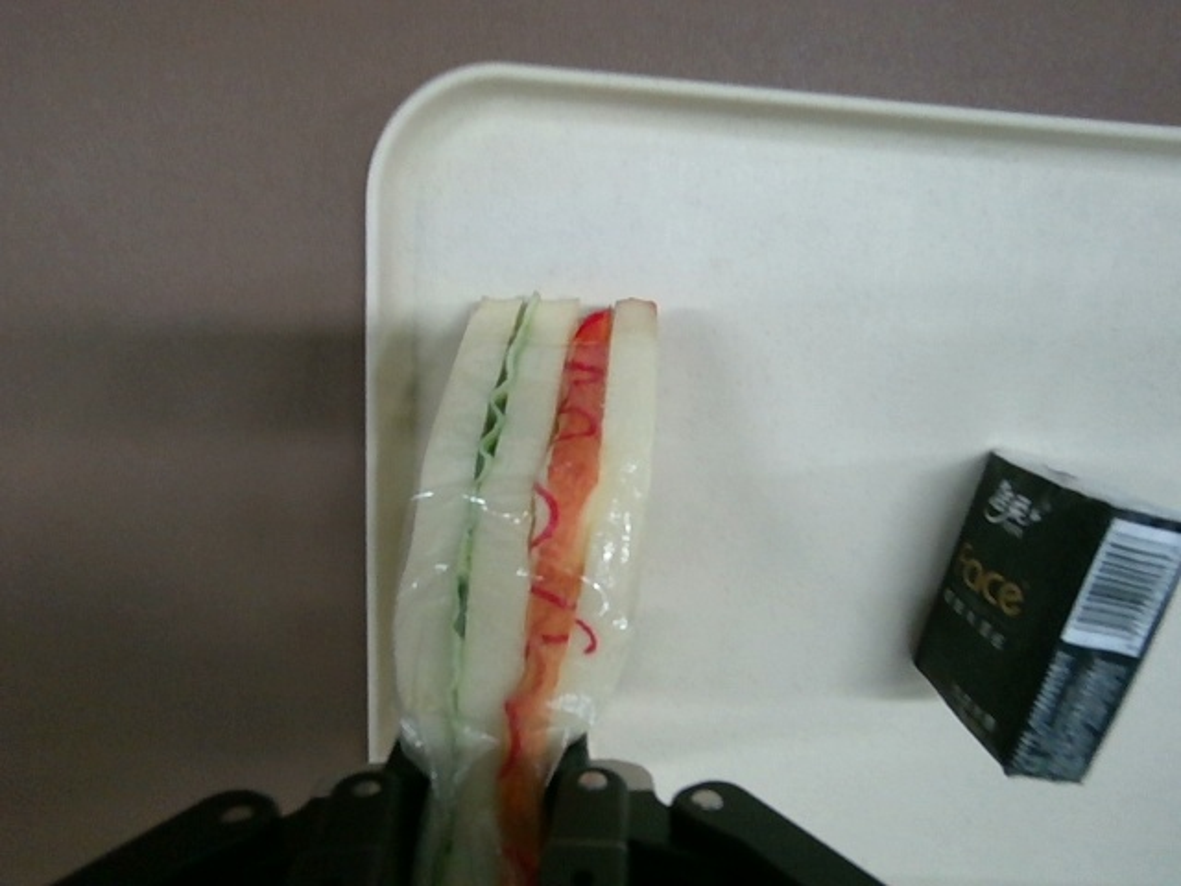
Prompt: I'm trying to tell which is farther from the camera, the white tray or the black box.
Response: the white tray

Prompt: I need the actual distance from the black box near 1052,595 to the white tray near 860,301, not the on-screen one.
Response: roughly 0.090 metres

